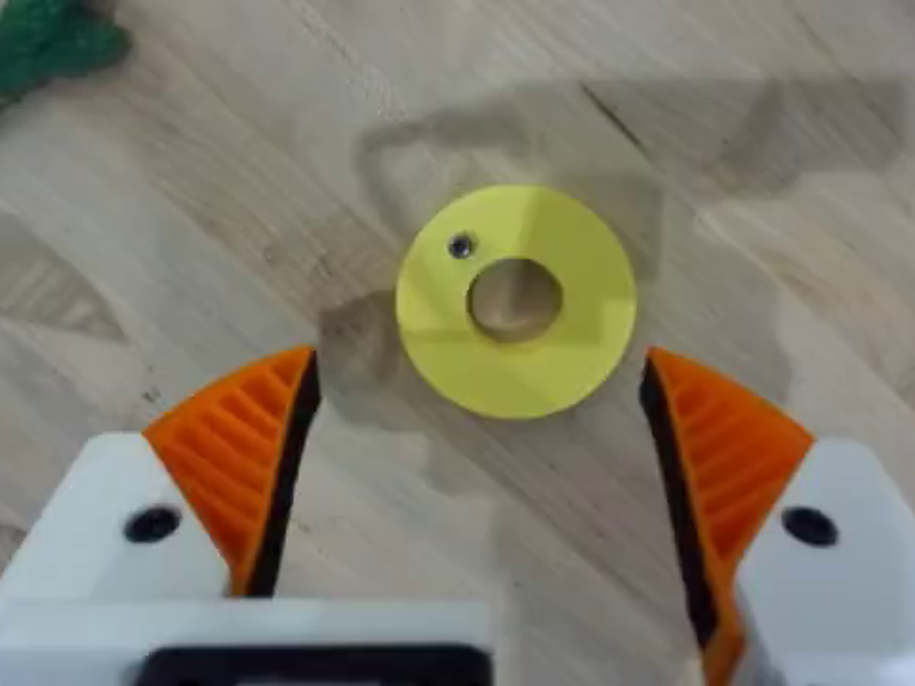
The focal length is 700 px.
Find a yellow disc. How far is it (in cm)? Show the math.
Location: (523, 380)
Opposite edges: (432, 384), (599, 217)
Span in the image = √((599 − 432)² + (384 − 217)²) = 236 px
Actual span ≈ 8.9 cm
Depth = focal length × actual span / span in the image = 700 × 8.9 / 236 = 26.4 cm
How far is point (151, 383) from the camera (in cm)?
29.5
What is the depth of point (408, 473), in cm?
29.8
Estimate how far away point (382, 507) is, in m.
0.30
